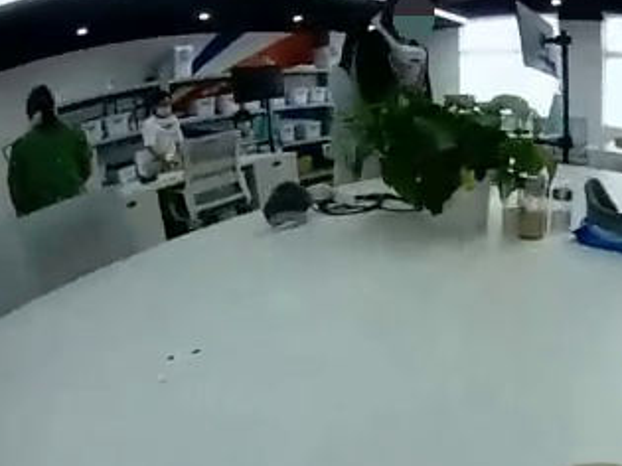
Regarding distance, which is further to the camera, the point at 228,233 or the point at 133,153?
the point at 133,153

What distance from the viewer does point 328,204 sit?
1147 millimetres

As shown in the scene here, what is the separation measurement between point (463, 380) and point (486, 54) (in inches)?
245.58

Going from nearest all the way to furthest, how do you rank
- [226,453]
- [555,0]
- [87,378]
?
[226,453]
[87,378]
[555,0]

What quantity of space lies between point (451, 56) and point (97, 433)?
261.63 inches

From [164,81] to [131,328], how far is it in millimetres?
4965

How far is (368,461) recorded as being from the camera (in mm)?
284

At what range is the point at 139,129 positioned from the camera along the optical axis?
4813 millimetres

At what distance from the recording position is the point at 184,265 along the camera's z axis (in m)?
0.861

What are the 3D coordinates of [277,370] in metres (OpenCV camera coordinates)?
(-0.040, 0.144, 0.433)

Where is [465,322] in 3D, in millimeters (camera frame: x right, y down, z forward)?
(182, 105, 463)

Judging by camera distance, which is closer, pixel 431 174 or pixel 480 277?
pixel 480 277

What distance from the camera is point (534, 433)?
27.0 cm

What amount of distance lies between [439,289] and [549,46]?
2074 millimetres

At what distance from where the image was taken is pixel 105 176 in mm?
4541

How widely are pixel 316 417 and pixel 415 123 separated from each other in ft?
1.755

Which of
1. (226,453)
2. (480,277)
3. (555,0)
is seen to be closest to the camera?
(226,453)

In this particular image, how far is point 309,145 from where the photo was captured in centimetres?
608.6

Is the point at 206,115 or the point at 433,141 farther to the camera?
the point at 206,115

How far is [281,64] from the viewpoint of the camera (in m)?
6.296

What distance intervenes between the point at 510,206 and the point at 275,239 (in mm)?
508

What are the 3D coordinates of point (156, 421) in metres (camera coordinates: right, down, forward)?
(-0.167, 0.177, 0.376)

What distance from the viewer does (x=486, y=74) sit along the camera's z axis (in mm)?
5459
